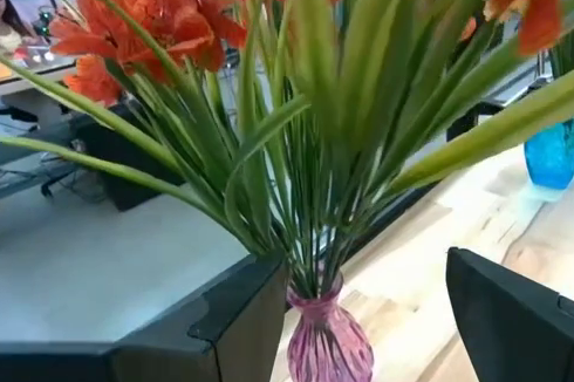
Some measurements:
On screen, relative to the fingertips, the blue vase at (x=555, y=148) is higher.
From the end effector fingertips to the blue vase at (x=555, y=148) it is 42 cm.
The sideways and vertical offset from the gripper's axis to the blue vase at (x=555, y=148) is 25 cm right and 4 cm down.
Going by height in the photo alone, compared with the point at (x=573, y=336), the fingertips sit higher.
